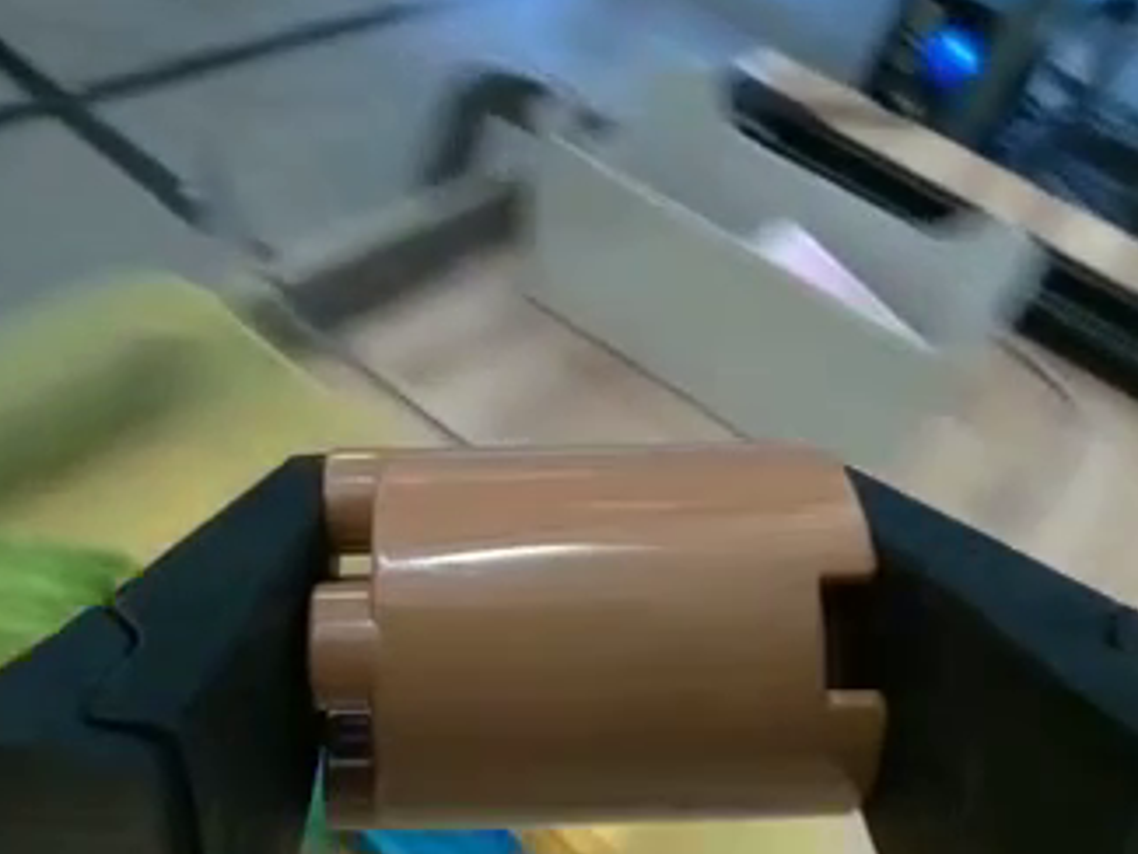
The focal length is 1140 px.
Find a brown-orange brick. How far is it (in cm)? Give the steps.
Position in the image: (593, 635)
Opposite edges: (589, 450), (598, 825)
Span in pixels = sqrt((598 - 589)**2 + (825 - 450)**2) = 375 px
Actual span ~ 3.1 cm
Depth = focal length * actual span / span in pixels = 1140 * 3.1 / 375 = 9.4 cm
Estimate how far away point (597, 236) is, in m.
0.474
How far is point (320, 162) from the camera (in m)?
2.168
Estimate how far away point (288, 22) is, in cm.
258.1
